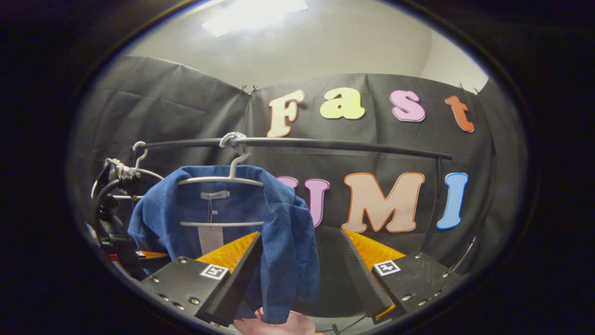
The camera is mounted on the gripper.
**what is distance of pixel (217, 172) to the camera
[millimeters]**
223 millimeters

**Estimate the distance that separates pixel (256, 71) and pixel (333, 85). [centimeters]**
73.2 centimeters

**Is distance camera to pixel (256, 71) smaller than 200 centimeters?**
yes

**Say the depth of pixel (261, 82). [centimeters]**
110.6 centimeters

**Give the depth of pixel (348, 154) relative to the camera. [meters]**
0.622 meters

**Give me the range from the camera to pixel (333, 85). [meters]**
0.793 meters

